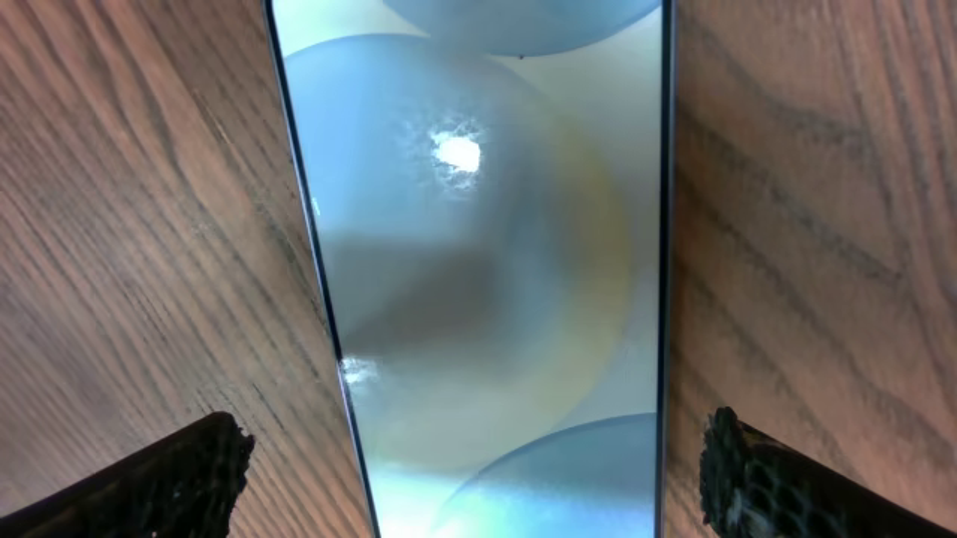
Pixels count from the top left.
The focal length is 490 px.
> To get the tool pointing straight at the phone, which way do I go and by how much? Report lengths in cm. Roughly is fine. Spell it out.
Right: zero centimetres, up: two centimetres
> how far ahead along the gripper direction is the phone
Report lengths in cm. Roughly is fine. Spell it out.
Three centimetres
